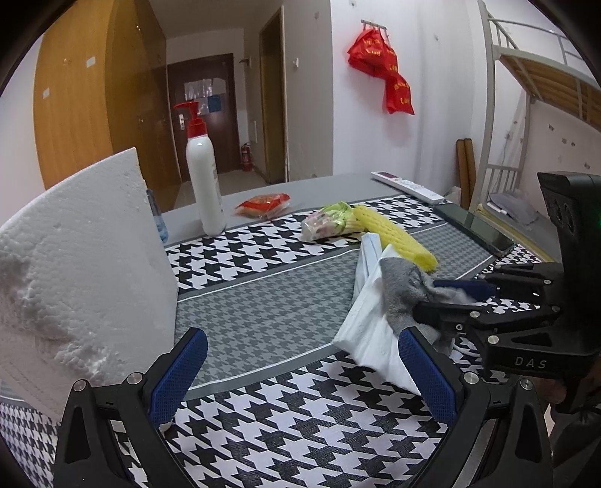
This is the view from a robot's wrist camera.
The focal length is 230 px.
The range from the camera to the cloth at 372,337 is 0.14 meters.
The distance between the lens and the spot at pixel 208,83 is 2.53 meters.
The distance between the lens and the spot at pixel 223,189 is 2.80 meters.
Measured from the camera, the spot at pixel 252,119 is 2.84 meters away.
